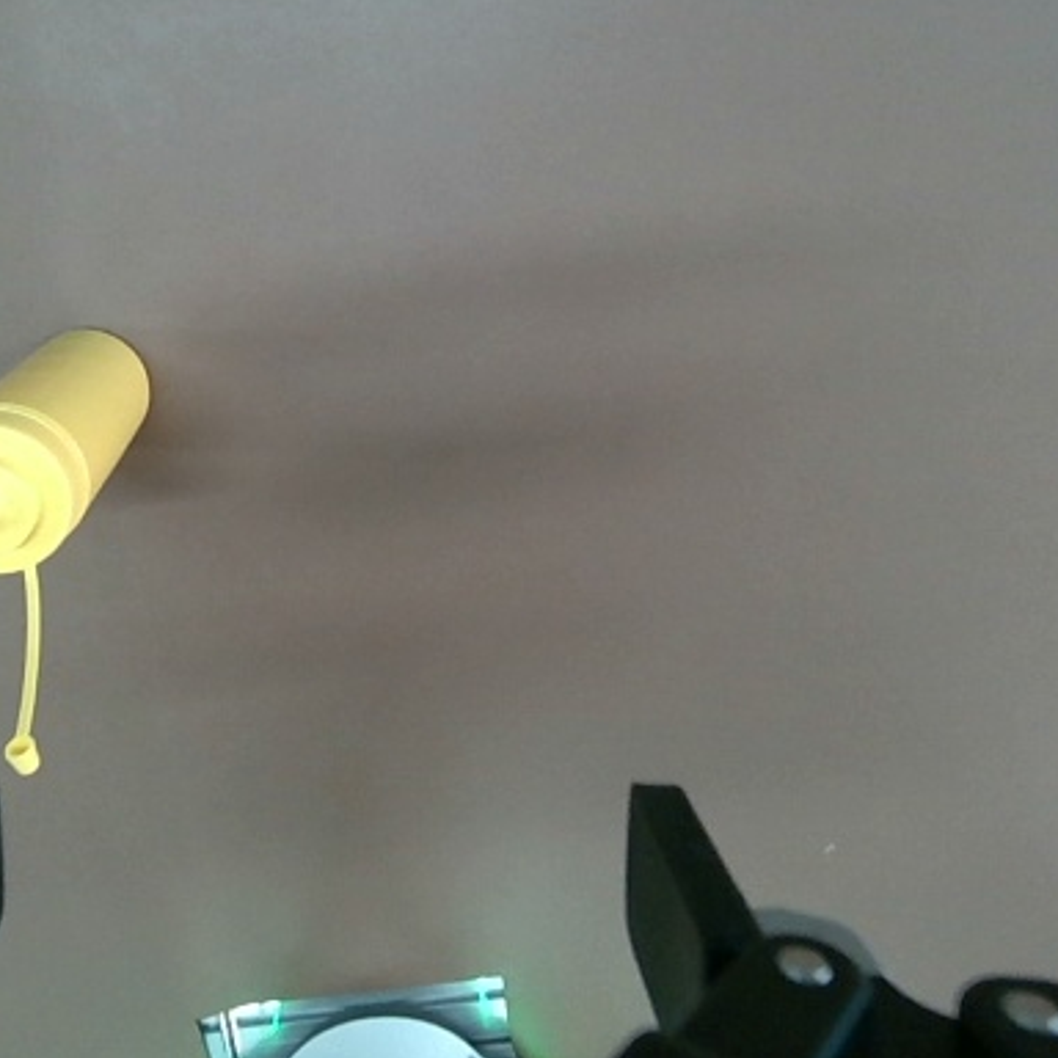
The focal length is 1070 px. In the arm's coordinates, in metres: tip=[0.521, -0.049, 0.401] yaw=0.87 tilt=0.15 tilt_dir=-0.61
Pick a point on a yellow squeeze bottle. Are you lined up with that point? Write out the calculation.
Yellow squeeze bottle: at (6, 480)
Going straight down, the gripper lands at: (355, 328)
Offset right in the image: about -0.128 m
Offset up in the image: about -0.025 m
Image right, in the arm's axes = (cos(yaw), sin(yaw)) = (cos(0.87), sin(0.87)) = (0.645, 0.764)
Image up, in the arm's axes = (-sin(yaw), cos(yaw)) = (-0.764, 0.645)
Move = offset right * image right + offset up * image up = -0.128 * (0.645, 0.764) + (-0.025) * (-0.764, 0.645) = (-0.063, -0.114) m
Target = tip + move = (0.521, -0.049) + (-0.063, -0.114) = (0.458, -0.163) m
Distance to move = sqrt((-0.063)^2 + (-0.114)^2) = 0.130 m
Lined up (within 0.02 m)? 0.130 >= 0.02, so no
